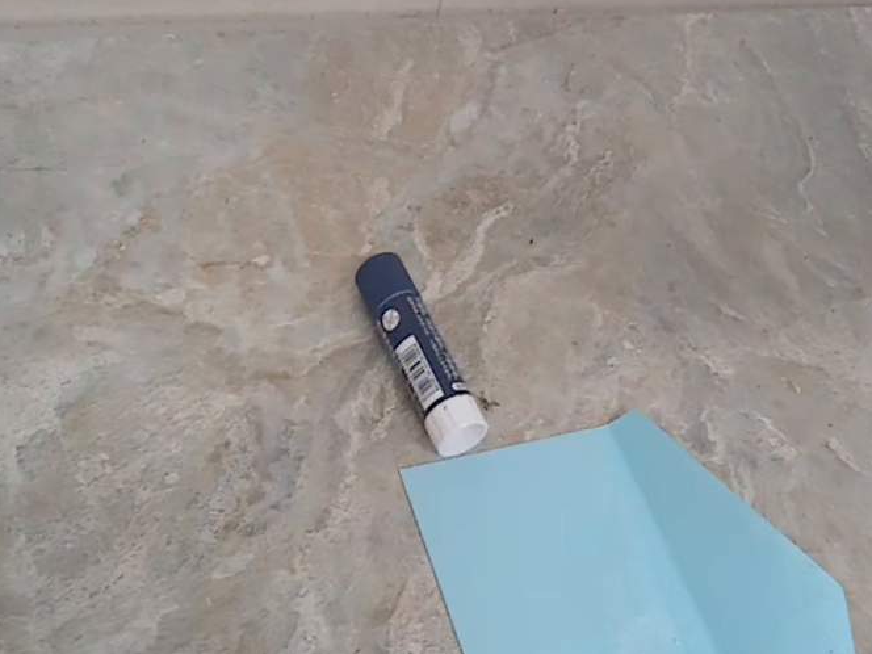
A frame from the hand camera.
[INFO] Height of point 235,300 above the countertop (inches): 0.0
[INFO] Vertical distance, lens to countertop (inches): 13.1
